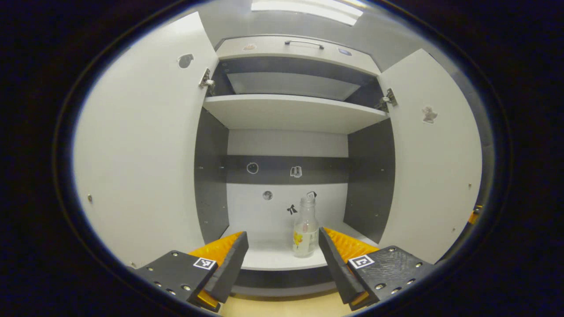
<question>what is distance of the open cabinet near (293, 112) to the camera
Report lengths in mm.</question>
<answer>359 millimeters</answer>
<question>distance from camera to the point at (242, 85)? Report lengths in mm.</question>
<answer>427 millimeters</answer>
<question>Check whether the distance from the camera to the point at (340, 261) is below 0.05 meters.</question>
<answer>no</answer>
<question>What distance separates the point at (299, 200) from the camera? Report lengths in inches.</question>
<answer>21.4 inches</answer>
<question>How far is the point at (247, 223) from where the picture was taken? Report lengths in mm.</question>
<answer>511 millimeters</answer>
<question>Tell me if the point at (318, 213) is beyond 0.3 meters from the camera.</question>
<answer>yes</answer>
